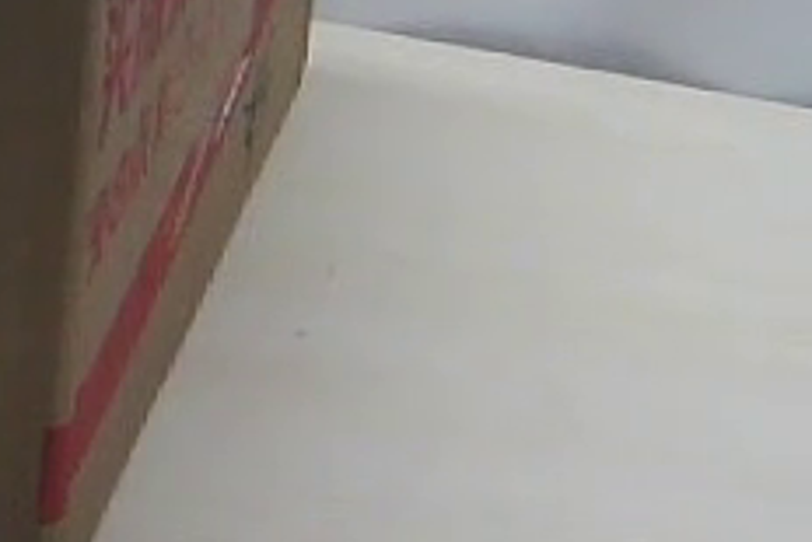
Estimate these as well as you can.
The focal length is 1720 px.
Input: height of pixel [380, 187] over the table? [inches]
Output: It's 0.0 in up.
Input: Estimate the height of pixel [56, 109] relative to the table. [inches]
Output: Its height is 5.1 in.
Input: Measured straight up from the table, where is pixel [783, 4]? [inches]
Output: Its height is 1.4 in.
